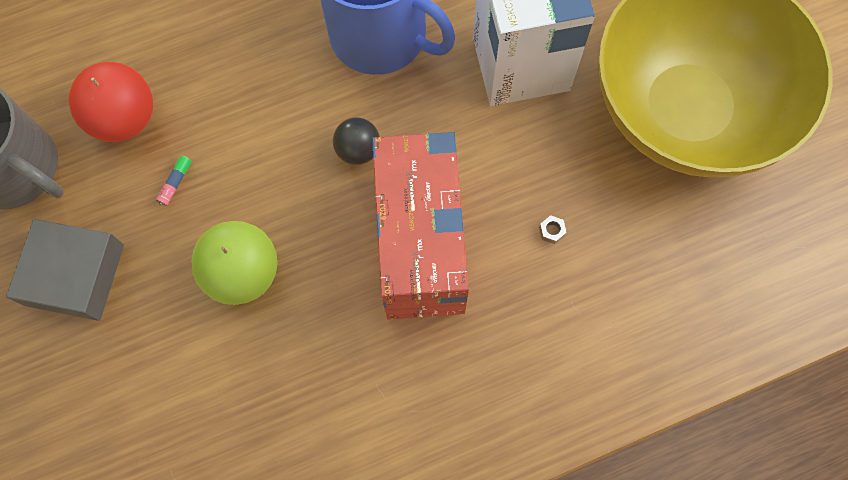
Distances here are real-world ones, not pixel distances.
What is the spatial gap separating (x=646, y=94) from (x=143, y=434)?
50.2cm

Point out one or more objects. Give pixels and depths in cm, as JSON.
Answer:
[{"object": "mug", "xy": [383, 32], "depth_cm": 68.4}]

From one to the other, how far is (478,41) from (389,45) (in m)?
0.080

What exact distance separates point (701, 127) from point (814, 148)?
97mm

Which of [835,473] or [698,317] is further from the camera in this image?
[835,473]

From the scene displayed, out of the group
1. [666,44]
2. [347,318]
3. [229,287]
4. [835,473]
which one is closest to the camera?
[229,287]

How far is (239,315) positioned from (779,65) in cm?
49.7

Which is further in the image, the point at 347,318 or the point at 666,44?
the point at 666,44

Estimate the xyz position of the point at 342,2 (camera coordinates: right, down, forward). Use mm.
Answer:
(-63, -182, 652)

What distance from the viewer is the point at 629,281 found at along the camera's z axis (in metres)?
0.692

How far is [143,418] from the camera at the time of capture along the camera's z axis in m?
0.664

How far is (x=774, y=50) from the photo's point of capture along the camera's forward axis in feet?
2.355

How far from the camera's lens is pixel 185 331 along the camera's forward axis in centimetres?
68.4

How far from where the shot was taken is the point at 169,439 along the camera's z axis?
659 millimetres

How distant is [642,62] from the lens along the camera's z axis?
739mm

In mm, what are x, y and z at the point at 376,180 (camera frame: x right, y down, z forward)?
(-35, -44, 632)

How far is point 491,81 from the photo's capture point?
70.5 cm

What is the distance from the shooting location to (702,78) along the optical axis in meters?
0.740
